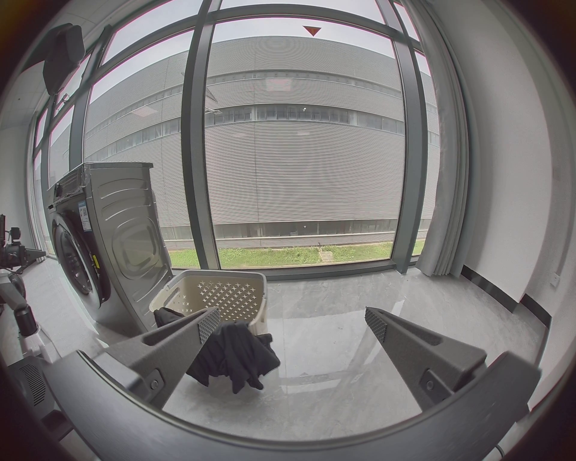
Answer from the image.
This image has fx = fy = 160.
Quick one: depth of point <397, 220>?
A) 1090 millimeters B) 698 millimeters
A
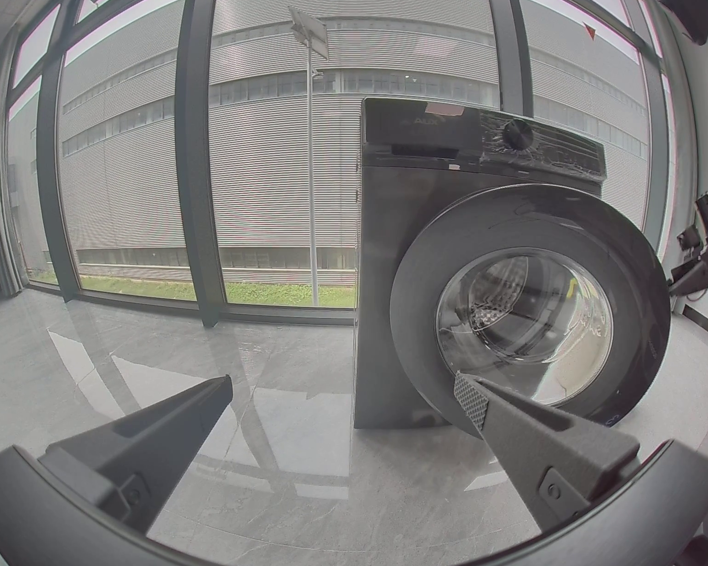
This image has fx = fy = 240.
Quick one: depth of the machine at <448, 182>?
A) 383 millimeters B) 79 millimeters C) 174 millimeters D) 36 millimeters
A
